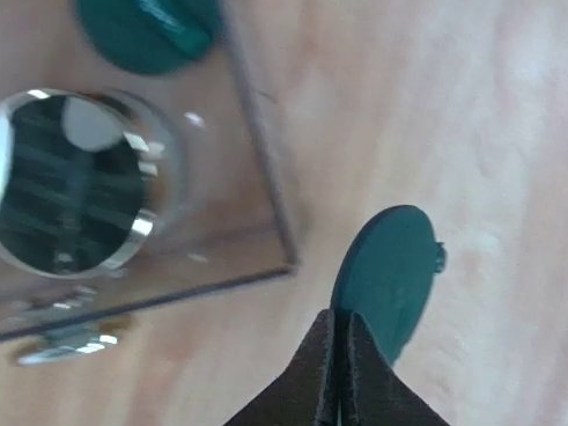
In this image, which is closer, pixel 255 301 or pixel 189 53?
pixel 189 53

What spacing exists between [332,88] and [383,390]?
0.566 ft

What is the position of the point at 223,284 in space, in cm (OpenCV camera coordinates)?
(-2.1, 2.6, 27.4)

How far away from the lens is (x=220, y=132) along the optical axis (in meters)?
0.267

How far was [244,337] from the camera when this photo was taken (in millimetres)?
276

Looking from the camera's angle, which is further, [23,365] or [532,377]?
[23,365]

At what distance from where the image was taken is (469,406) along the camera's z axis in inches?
10.62

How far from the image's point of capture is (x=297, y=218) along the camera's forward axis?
268 mm

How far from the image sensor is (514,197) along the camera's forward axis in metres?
0.258

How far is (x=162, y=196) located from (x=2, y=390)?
11.2 cm

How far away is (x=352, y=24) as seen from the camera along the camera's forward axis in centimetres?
25.7

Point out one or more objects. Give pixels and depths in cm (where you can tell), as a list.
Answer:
- dark green compact disc (385, 277)
- round gold-rimmed jar (65, 181): 22.1 cm
- clear tray (167, 266)

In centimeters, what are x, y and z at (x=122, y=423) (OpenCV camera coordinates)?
(-6.0, 7.9, 28.6)

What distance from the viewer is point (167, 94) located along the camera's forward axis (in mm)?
267

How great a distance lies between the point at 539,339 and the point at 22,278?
19.0 cm

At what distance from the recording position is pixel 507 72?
0.253 meters

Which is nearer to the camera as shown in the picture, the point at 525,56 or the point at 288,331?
the point at 525,56

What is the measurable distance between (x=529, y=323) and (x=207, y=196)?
0.124 m
